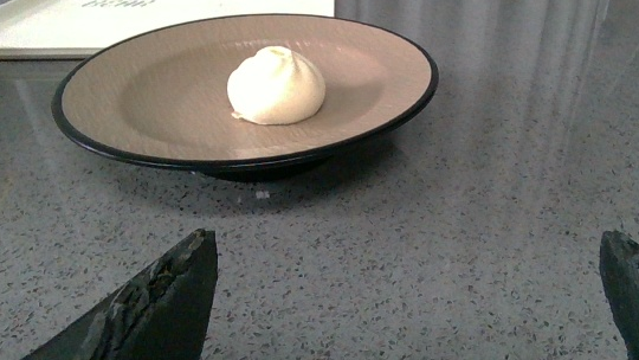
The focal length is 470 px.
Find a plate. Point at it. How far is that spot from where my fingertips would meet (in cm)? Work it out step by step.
Where the fingertips would meet: pixel (396, 244), depth ≈ 10.0 cm
Plate: pixel (144, 102), depth ≈ 28.8 cm
Forward = object depth − fingertip depth = 28.8 − 10.0 = 18.8 cm
Right of the fingertips ≈ -14.0 cm
Down from the fingertips ≈ -4.5 cm
Straight-line distance = √(forward² + right² + down²) = √(18.8² + (-14.0)² + (-4.5)²) = 23.9 cm
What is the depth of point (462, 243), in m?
0.227
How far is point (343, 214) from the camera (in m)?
0.244
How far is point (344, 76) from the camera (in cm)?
33.3
